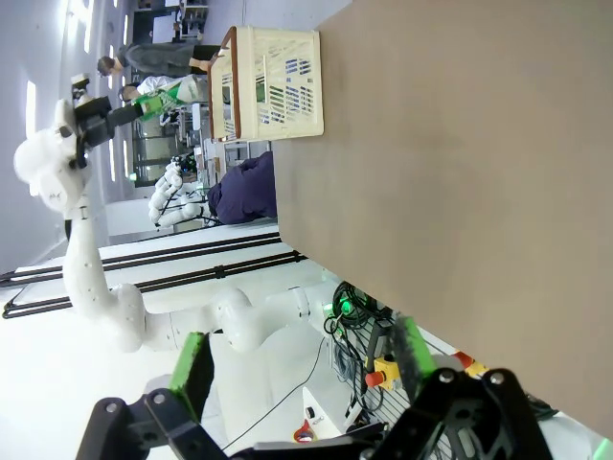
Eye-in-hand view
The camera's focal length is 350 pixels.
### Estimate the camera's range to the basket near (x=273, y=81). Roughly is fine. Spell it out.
sixty-nine centimetres

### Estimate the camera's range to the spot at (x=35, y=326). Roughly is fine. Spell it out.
one hundred thirty-two centimetres

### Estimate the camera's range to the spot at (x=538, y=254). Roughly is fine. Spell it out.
thirty-three centimetres

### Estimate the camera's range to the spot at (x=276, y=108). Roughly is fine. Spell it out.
seventy-one centimetres

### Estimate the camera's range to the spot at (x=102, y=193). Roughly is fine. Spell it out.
five hundred ten centimetres

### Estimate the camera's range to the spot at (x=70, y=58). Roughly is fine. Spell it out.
three hundred thirty centimetres

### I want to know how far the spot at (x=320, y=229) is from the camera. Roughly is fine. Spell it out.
eighty-seven centimetres

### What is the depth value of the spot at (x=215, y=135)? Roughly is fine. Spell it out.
ninety-six centimetres

